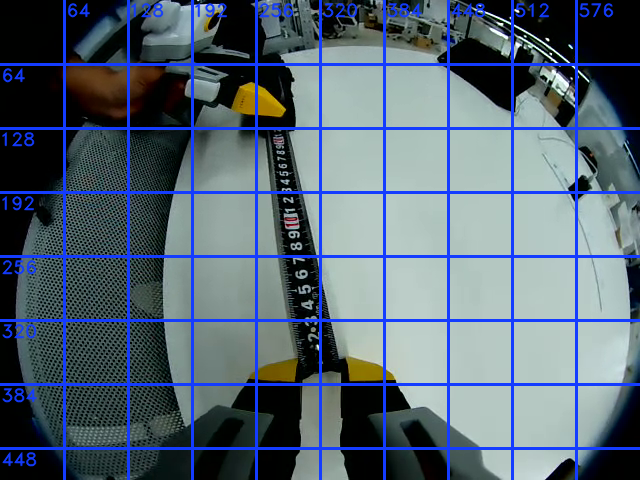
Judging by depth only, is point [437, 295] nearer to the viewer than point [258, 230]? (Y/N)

Y.

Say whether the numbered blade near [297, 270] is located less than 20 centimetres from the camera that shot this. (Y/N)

Y.

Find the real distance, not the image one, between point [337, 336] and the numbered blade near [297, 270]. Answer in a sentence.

A string stretched from point [337, 336] to the numbered blade near [297, 270] would measure 5.2 centimetres.

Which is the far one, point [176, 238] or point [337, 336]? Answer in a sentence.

Between point [176, 238] and point [337, 336], the object deeper in the scene is point [176, 238].

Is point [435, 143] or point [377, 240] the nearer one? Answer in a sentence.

Depth-wise, of point [435, 143] and point [377, 240], the nearer is point [377, 240].

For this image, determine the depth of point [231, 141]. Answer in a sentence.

Point [231, 141] sits 20.6 centimetres from the camera.

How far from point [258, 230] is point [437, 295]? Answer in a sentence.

The direct distance between point [437, 295] and point [258, 230] works out to 14.6 centimetres.

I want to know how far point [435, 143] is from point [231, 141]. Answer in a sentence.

A string stretched from point [435, 143] to point [231, 141] would measure 23.1 centimetres.

